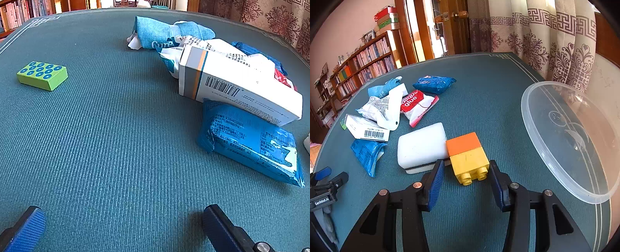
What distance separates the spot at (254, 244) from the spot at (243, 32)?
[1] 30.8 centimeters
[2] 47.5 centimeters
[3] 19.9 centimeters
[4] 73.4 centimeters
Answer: [2]
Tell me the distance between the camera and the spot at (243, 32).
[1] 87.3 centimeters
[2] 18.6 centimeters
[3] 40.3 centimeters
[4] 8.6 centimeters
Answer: [3]
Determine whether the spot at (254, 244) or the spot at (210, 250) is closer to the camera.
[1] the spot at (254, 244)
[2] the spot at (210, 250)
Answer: [1]
